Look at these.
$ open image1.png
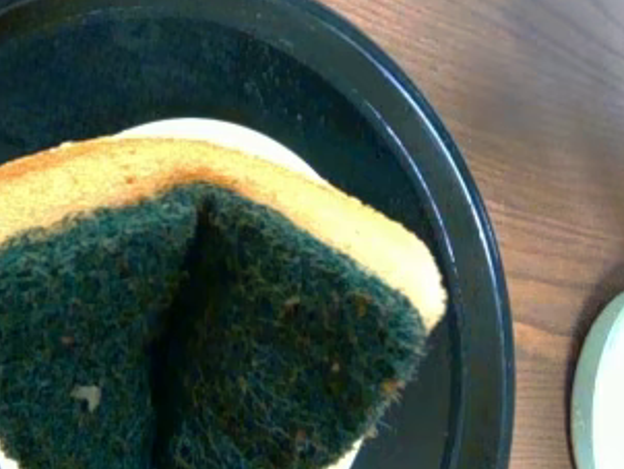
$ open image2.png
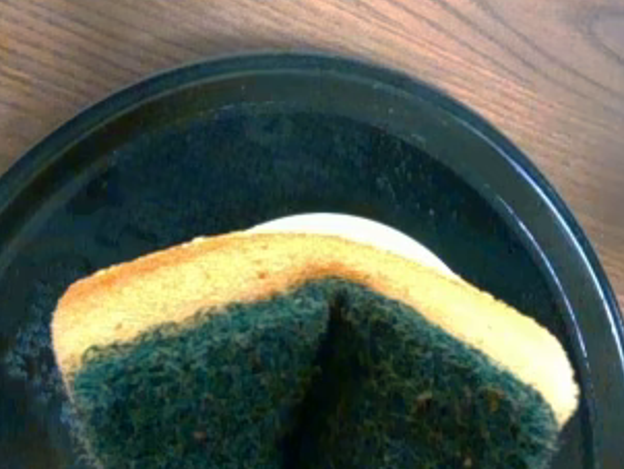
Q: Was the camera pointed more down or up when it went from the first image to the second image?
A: up
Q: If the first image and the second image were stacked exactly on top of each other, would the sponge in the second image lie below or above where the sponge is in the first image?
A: below
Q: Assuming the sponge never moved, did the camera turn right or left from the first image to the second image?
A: left
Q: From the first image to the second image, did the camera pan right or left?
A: left
